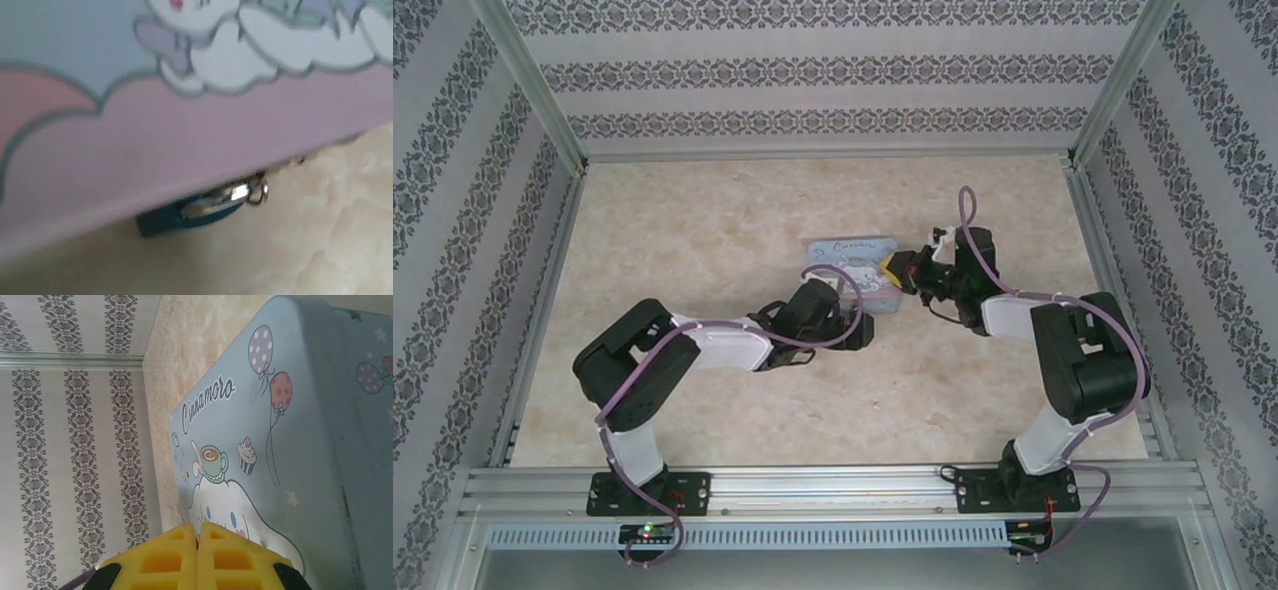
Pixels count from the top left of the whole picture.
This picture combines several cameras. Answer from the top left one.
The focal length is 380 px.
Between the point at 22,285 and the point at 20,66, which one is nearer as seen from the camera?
the point at 20,66

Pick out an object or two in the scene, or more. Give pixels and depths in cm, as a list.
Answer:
- tin (58, 134): 3.7 cm
- padlock (184, 215): 9.7 cm

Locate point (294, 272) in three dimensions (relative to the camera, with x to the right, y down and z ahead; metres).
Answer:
(0.036, 0.046, 0.140)

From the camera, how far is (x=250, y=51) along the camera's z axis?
52mm

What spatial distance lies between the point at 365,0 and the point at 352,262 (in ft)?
0.39

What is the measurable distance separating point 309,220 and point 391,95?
0.09m

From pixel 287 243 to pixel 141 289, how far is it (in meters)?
0.06

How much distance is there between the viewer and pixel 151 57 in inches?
1.73

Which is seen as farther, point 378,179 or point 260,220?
point 378,179

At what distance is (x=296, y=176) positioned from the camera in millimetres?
153

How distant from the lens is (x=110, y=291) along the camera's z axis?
10.6 centimetres

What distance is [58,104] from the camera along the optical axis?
0.123ft

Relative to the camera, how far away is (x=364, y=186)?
0.17 m

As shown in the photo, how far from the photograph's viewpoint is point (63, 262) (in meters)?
0.10

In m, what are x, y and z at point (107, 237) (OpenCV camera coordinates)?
(-0.026, 0.027, 0.110)

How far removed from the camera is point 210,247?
4.96 inches

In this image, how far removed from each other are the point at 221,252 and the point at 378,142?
0.10 m

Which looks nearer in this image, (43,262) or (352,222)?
(43,262)
